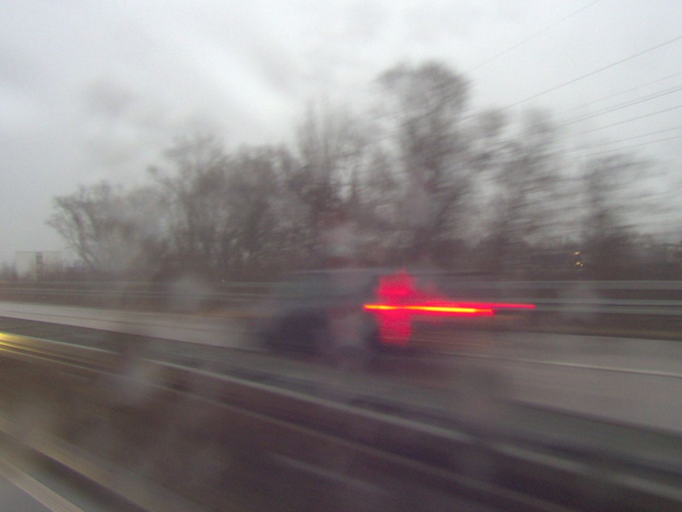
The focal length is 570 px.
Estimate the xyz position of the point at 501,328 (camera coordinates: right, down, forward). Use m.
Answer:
(1.83, 0.80, 6.39)

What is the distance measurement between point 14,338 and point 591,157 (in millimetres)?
14838

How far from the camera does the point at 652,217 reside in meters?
17.0

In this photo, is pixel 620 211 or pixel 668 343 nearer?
pixel 668 343

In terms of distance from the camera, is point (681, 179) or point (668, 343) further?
point (681, 179)

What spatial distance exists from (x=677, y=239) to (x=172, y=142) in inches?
1699

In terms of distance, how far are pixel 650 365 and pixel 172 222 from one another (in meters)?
37.9

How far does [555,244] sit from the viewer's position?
19881mm

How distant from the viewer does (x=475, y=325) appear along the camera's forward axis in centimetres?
657

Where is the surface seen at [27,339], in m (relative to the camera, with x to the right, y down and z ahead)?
(-4.37, 1.14, 8.43)

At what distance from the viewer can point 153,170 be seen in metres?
52.7

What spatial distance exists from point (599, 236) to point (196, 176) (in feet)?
143

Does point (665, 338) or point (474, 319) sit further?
point (665, 338)

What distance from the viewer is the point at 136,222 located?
4036cm

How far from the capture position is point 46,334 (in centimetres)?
851

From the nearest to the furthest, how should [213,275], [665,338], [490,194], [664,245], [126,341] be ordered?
[665,338] → [126,341] → [664,245] → [490,194] → [213,275]

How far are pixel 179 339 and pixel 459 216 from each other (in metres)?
12.0

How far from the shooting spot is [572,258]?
17306 millimetres

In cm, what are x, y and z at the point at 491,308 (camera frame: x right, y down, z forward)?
(175, 59, 656)

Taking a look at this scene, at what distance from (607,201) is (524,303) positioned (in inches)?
458

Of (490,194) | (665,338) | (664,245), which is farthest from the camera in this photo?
(490,194)

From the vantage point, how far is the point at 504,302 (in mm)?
6466

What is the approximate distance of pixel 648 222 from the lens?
50.8 feet
